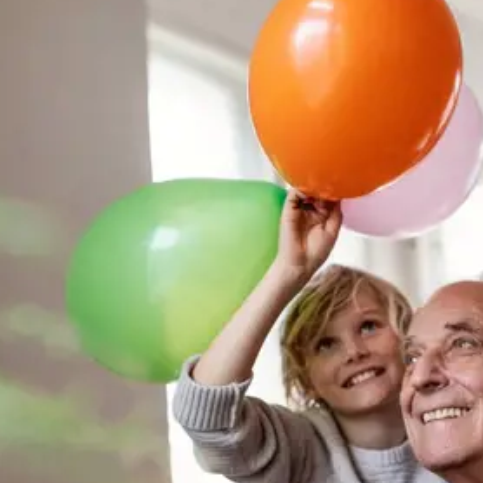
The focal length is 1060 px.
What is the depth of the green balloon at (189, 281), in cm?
125.2
